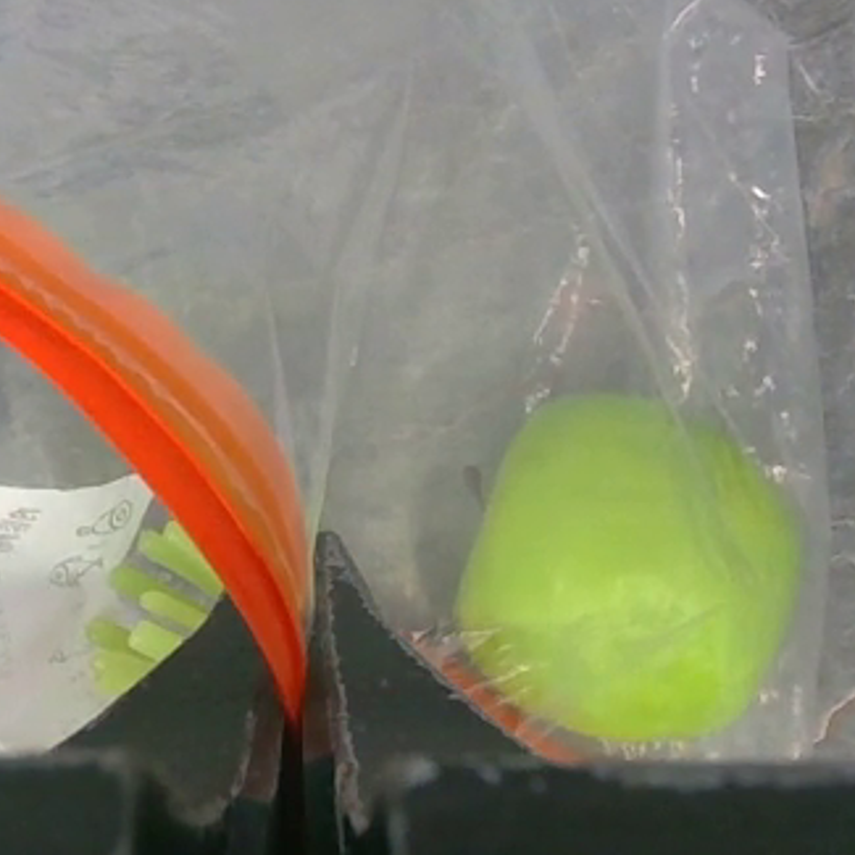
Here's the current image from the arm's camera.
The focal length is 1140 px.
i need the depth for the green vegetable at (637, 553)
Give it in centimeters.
29.1

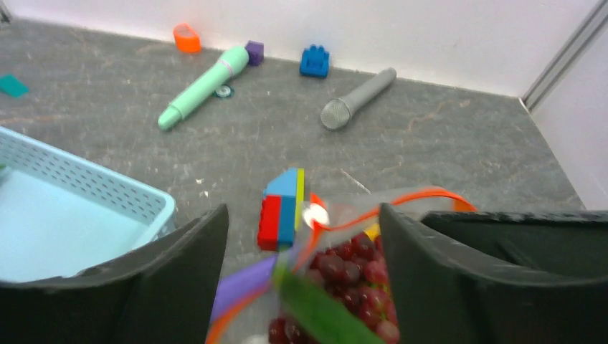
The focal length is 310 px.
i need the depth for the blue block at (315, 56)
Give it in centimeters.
62.6

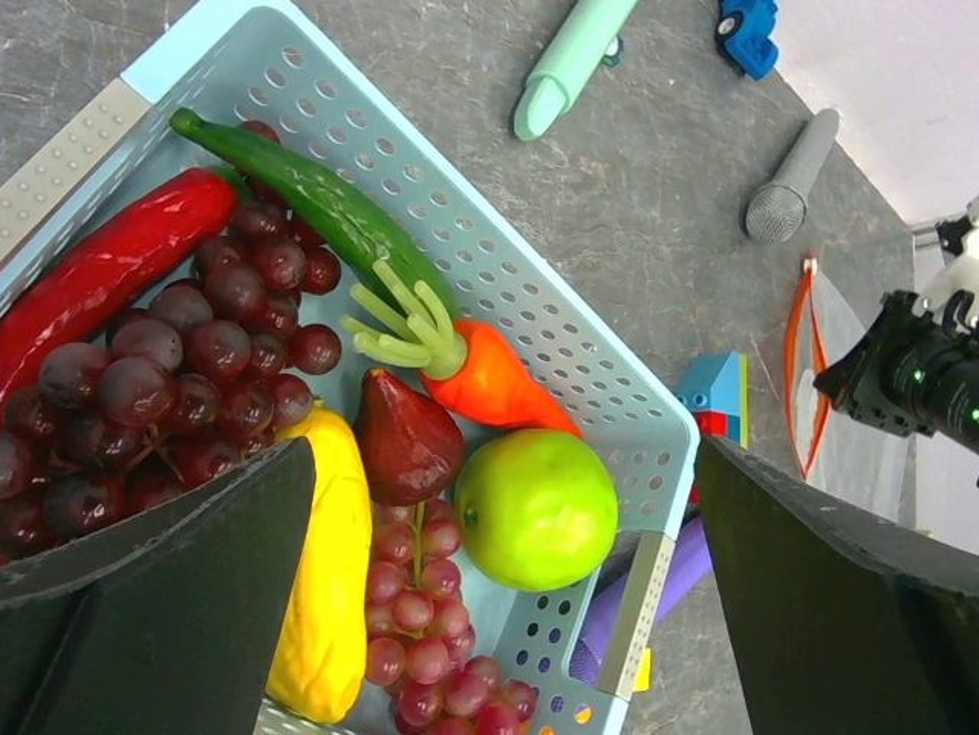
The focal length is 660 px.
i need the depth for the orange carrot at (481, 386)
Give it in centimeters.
28.7

